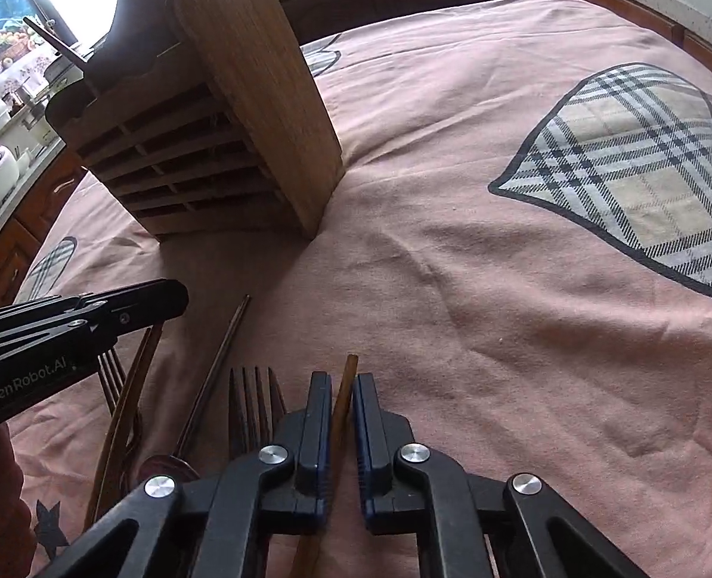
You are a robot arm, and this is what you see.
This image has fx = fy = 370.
Point (414, 224) sits 16.9 cm from the camera.
The range from the camera to point (472, 135) is 19.4 cm.
From where the picture was taken, point (300, 342) is about 15.1 cm away.
The Euclidean distance from point (478, 196) to point (170, 549) measures 17.6 cm.
